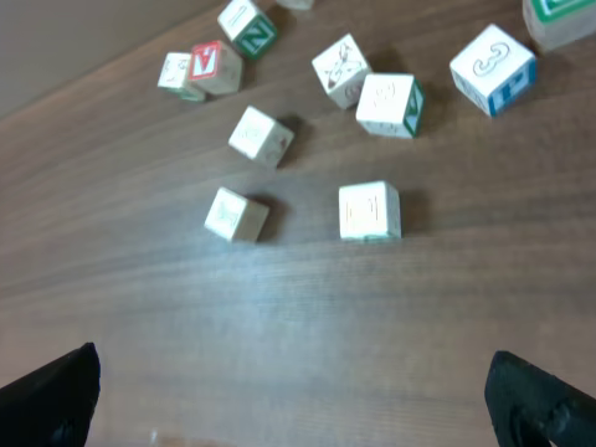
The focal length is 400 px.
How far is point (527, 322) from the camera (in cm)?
21.2
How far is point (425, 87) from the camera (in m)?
0.26
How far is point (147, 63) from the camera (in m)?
0.41
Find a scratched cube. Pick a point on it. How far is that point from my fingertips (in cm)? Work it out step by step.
Where the fingertips would meet: at (292, 370), depth ≈ 9.5 cm
Scratched cube: at (493, 67), depth ≈ 21.0 cm
Ahead = object depth - fingertip depth = 21.0 - 9.5 = 11.5 cm
Right of the fingertips ≈ 10.6 cm
Down from the fingertips ≈ -11.6 cm
Total distance = √(ahead² + right² + down²) = √(11.5² + 10.6² + (-11.6)²) = 19.5 cm
